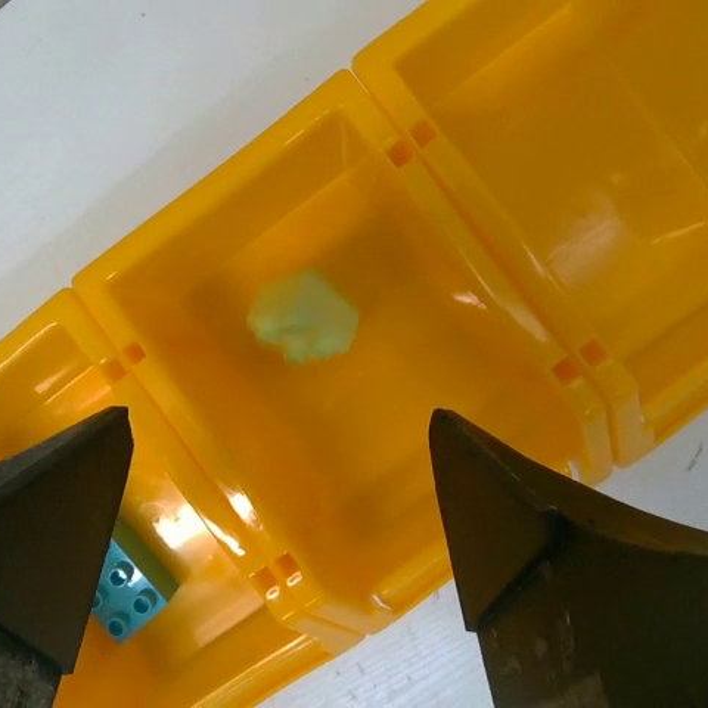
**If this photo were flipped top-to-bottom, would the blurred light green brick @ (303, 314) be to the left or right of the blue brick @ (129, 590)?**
right

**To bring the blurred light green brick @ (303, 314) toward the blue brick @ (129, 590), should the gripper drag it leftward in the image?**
yes

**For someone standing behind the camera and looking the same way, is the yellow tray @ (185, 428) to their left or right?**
left

